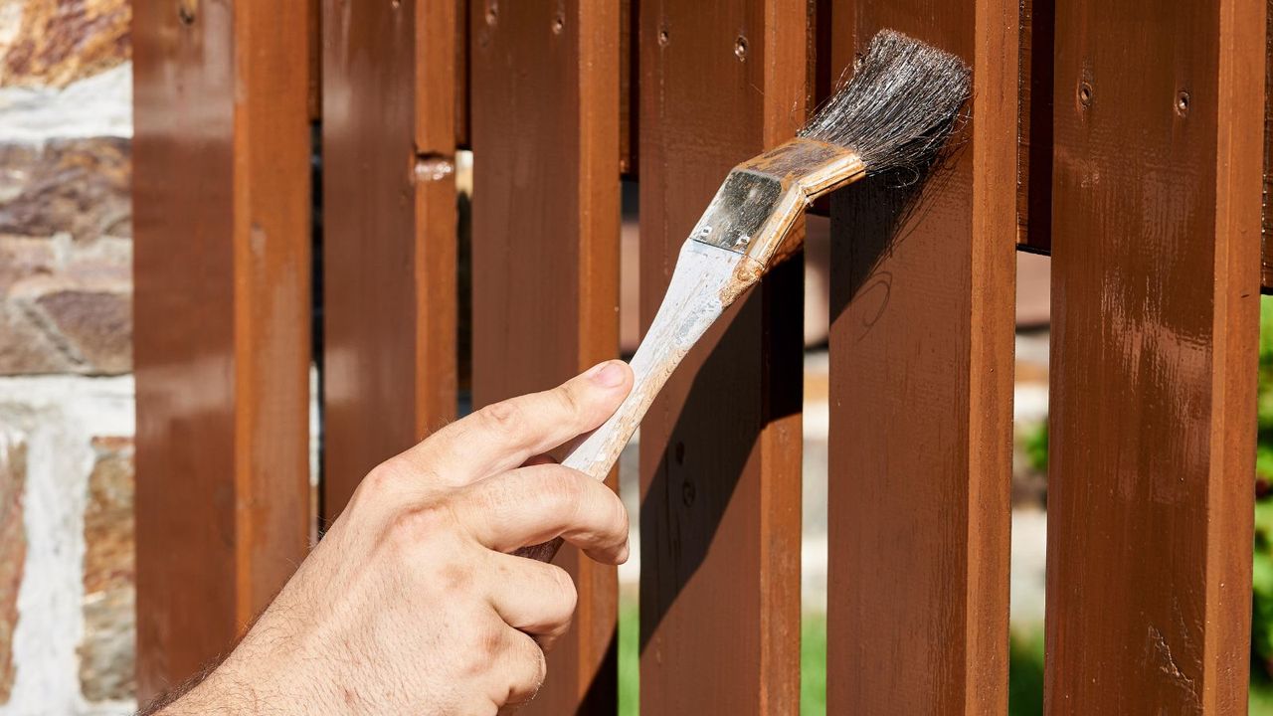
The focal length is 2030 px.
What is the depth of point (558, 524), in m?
0.683
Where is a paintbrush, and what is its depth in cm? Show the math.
Pixel: (771, 207)
Opposite edges: (522, 554), (935, 50)
Span in pixels = √((935 - 522)² + (554 - 50)²) = 652 px
Real span ≈ 22.4 cm
Depth = focal length · real span / span in pixels = 2030 · 22.4 / 652 = 69.7 cm
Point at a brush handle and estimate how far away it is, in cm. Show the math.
Pixel: (659, 356)
Opposite edges: (532, 557), (726, 252)
Span in pixels = √((726 - 532)² + (557 - 252)²) = 361 px
Real span ≈ 12.4 cm
Depth = focal length · real span / span in pixels = 2030 · 12.4 / 361 = 69.7 cm
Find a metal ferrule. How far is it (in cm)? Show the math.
Pixel: (773, 195)
Opposite edges: (701, 243), (844, 148)
Span in pixels = √((844 - 701)² + (243 - 148)²) = 172 px
Real span ≈ 5.8 cm
Depth = focal length · real span / span in pixels = 2030 · 5.8 / 172 = 68.5 cm
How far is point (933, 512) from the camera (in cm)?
71.5
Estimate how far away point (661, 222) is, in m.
0.813
